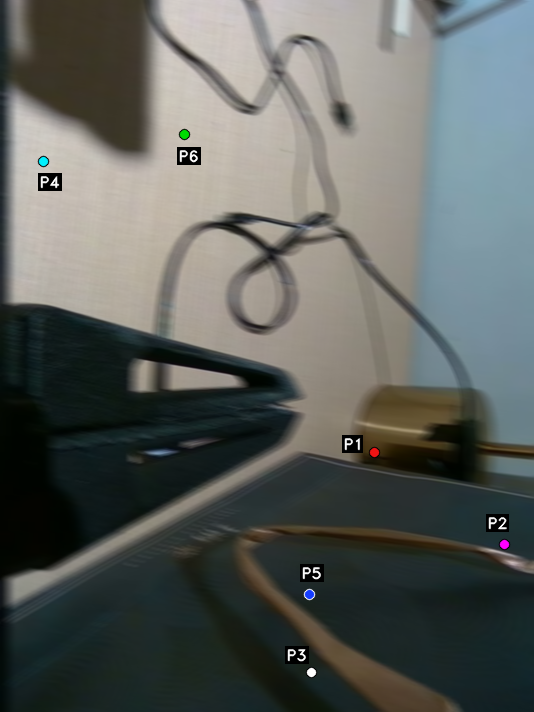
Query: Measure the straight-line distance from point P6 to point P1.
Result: Close to 36.0 centimetres.
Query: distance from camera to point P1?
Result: Point P1 sits about 52.4 centimetres away.
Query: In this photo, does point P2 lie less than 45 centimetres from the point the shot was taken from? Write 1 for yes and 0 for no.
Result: 1
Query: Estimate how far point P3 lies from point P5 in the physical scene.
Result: I'd say 4.6 centimetres.
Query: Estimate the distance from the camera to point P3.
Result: Approximately 20.0 centimetres.
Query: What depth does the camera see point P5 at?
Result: Roughly 24.4 centimetres.
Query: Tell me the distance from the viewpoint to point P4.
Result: Somewhere near 28.4 centimetres.
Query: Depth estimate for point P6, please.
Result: It's 36.0 centimetres away.
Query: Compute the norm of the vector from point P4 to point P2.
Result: About 33.9 centimetres apart.
